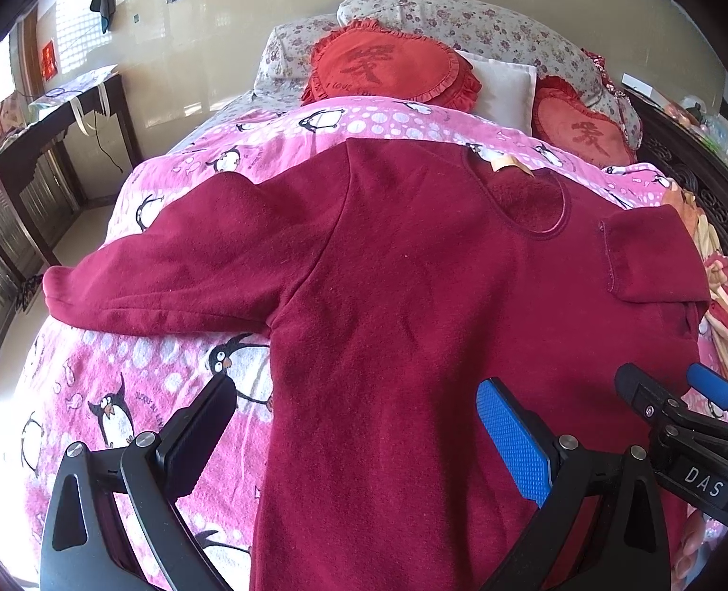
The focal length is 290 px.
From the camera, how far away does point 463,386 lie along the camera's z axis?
0.164 metres

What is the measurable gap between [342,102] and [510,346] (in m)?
0.333

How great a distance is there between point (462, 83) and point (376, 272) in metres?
0.584

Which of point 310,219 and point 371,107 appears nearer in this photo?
point 310,219

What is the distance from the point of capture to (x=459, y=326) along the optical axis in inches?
7.13

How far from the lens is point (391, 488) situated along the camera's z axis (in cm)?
12.8

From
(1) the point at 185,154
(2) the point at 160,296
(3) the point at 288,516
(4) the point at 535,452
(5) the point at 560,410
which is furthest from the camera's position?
(1) the point at 185,154

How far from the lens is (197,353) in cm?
17.7

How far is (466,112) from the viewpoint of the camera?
51.8 centimetres

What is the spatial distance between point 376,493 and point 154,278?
0.212m

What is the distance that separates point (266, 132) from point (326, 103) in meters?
0.085

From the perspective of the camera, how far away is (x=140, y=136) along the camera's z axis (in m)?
1.075

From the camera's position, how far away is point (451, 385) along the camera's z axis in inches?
6.33

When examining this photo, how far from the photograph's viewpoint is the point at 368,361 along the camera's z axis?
169mm

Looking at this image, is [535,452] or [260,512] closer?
[535,452]

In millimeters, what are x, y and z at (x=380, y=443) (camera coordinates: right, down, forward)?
(9, 80, 144)

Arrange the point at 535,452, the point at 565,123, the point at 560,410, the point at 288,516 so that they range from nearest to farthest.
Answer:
the point at 535,452
the point at 288,516
the point at 560,410
the point at 565,123

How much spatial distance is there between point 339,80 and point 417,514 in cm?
74.8

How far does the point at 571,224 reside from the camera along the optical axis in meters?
0.210

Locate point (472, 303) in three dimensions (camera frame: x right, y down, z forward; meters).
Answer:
(0.074, 0.005, 0.191)

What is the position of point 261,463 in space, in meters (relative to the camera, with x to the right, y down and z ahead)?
(-0.060, 0.099, 0.144)

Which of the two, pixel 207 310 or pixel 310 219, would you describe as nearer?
pixel 207 310
